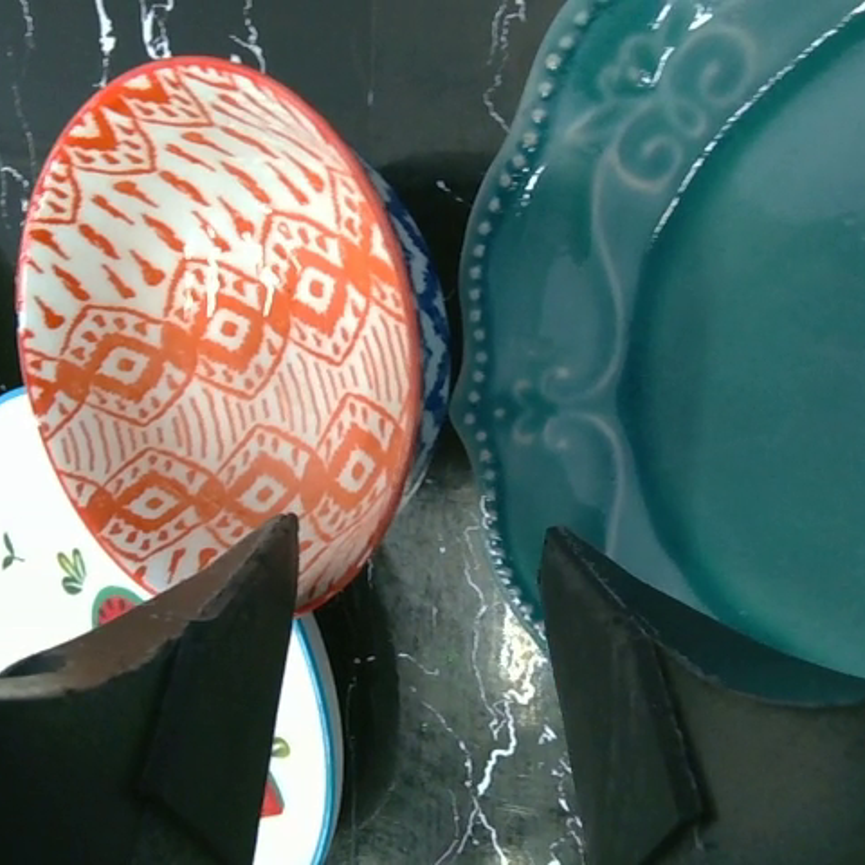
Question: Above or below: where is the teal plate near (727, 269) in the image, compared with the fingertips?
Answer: Above.

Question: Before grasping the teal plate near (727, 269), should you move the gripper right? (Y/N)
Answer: Y.

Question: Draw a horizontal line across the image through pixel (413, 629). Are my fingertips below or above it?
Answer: Above.

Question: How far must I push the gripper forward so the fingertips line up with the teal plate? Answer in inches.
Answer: 1.2 inches.

